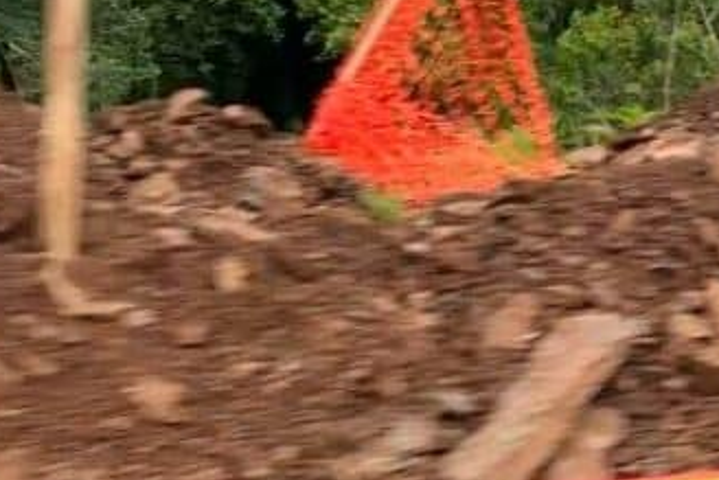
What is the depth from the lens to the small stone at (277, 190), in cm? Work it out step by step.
Edge pixels: (241, 194), (306, 194)
Actual size across the view: about 16.0 cm
Size in pixels = 306 - 241 = 65 px
Focal length: about 1880 px
Depth = focal length * actual size / size in pixels = 1880 * 16.0 / 65 = 462.8 cm
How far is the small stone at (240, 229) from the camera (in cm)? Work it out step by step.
Edge pixels: (194, 220), (277, 236)
Actual size across the view: about 18.0 cm
Size in pixels = sqrt((277 - 194)^2 + (236 - 220)^2) = 85 px
Depth = focal length * actual size / size in pixels = 1880 * 18.0 / 85 = 398.1 cm
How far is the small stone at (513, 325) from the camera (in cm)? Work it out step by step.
Edge pixels: (481, 321), (536, 321)
Actual size across the view: about 11.2 cm
Size in pixels = 536 - 481 = 55 px
Depth = focal length * actual size / size in pixels = 1880 * 11.2 / 55 = 382.8 cm
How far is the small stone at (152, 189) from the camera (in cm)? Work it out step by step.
Edge pixels: (129, 193), (180, 188)
Actual size across the view: about 12.4 cm
Size in pixels = sqrt((180 - 129)^2 + (193 - 188)^2) = 51 px
Depth = focal length * actual size / size in pixels = 1880 * 12.4 / 51 = 457.1 cm
